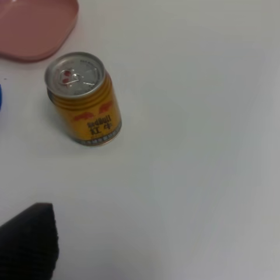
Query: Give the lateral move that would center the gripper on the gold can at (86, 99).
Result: left 10 centimetres
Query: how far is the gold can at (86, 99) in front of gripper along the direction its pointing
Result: ~24 centimetres
